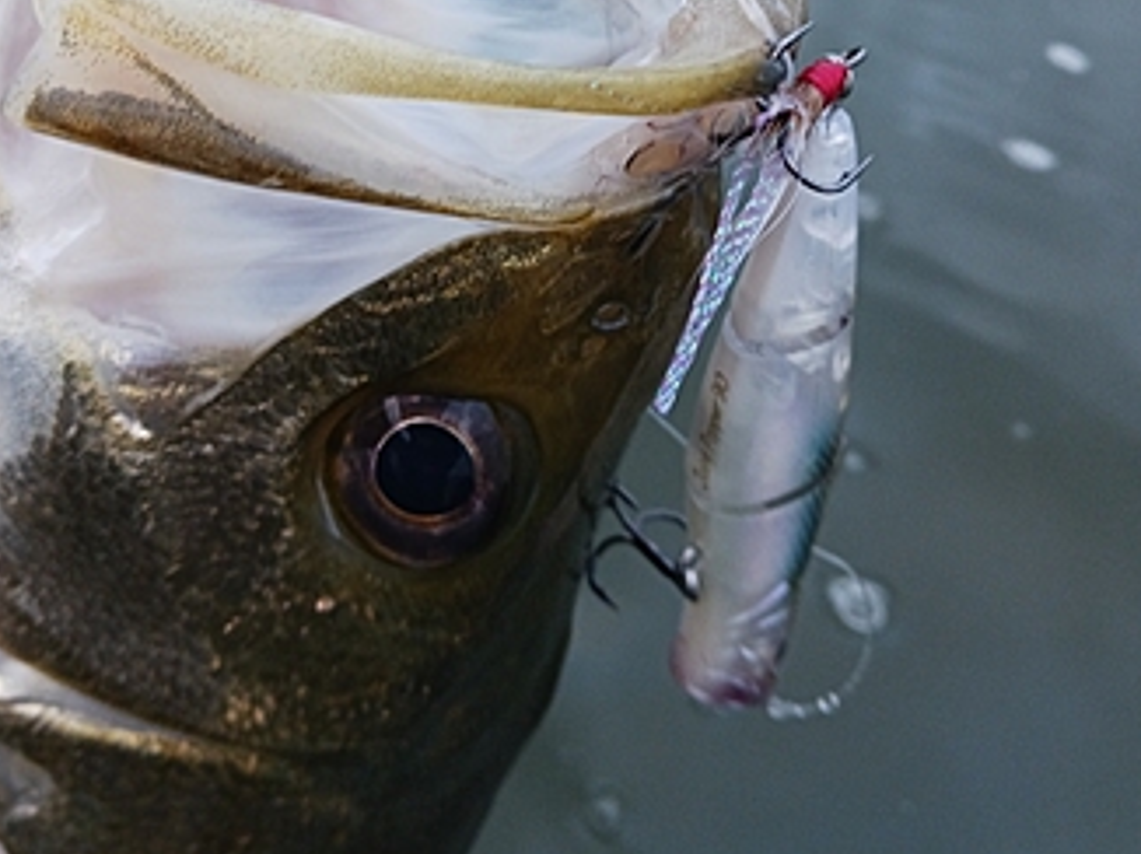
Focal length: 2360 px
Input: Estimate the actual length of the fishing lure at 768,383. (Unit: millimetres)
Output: 83
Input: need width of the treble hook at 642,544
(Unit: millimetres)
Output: 15
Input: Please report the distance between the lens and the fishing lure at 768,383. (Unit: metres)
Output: 0.300
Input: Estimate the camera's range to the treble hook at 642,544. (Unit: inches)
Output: 12.2
